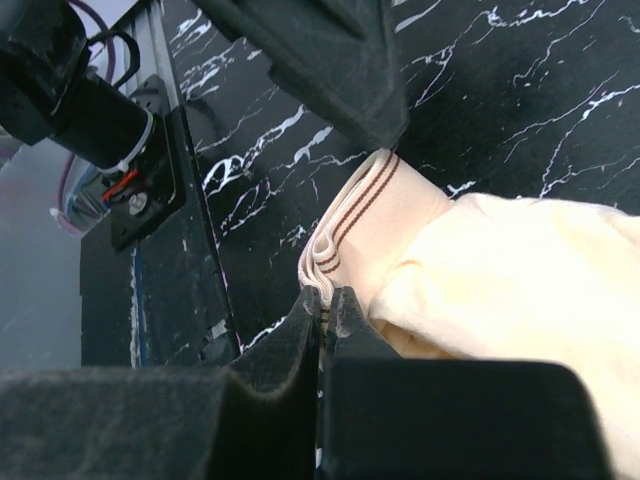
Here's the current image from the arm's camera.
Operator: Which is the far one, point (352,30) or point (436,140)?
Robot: Point (436,140), I'd say.
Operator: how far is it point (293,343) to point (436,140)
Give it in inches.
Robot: They're about 5.9 in apart.
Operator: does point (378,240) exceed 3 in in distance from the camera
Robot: Yes
